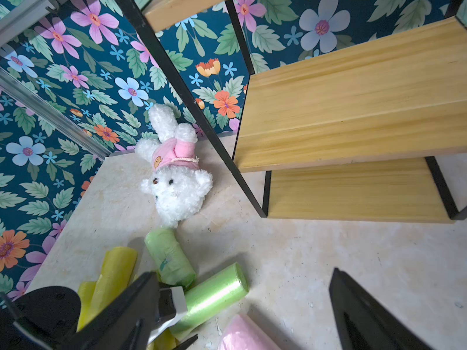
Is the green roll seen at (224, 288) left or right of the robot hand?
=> left
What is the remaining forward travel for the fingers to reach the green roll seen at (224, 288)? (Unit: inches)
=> 5.3 inches
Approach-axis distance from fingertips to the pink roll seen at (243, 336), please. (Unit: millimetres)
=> 85 millimetres
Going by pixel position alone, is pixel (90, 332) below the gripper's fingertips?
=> yes
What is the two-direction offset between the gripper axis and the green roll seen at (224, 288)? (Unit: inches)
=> 1.1 inches left, 7.9 inches down
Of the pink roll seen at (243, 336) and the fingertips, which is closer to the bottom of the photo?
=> the pink roll seen at (243, 336)
